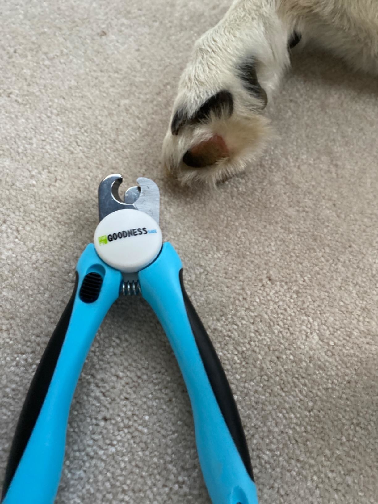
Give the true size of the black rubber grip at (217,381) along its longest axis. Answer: 3.6 inches
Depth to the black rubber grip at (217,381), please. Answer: 10.0 inches
